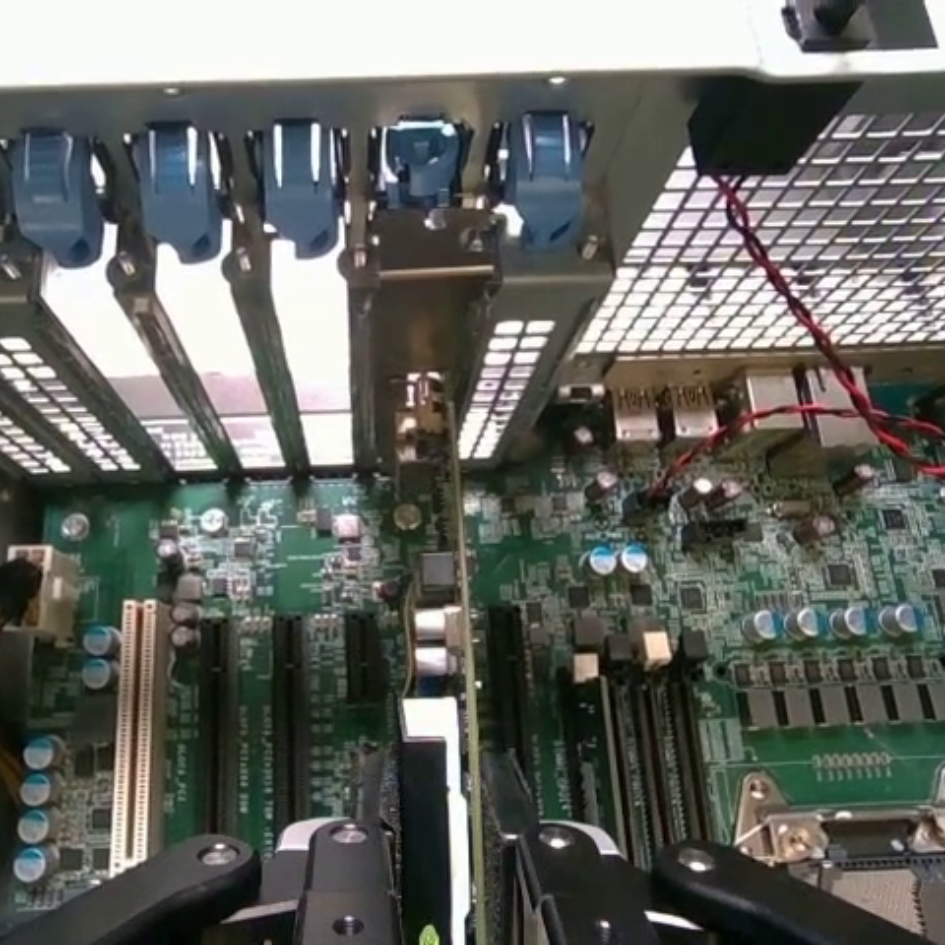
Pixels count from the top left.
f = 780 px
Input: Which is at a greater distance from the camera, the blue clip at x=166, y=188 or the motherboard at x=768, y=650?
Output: The more distant is the motherboard.
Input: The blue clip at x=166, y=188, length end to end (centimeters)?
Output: Roughly 2.2 cm at its longest.
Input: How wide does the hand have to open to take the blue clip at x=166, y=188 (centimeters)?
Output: My estimate is 1.2 cm.
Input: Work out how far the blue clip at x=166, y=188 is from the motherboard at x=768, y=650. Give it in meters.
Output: It's about 0.203 m.
